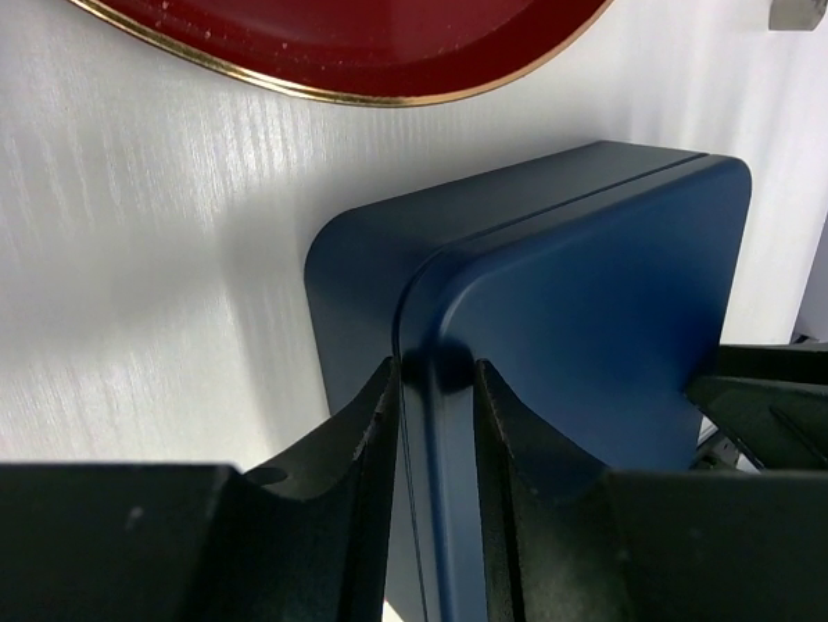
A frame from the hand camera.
### From the jaws, how far left or right is the red plate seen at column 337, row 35 (cm)? Tell me briefly.
2.6 centimetres to the left.

### how much left or right till im lined up with the blue box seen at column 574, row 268
[cm] Tell me briefly.
Roughly 4.3 centimetres to the right for the blue box.

### How far is the red plate from where the picture was taken (cm)? Tell me briefly.
About 15.3 centimetres from the camera.

### Does the TCP fall short of the blue box after 2 centimetres along its heading? Return a boolean.
true

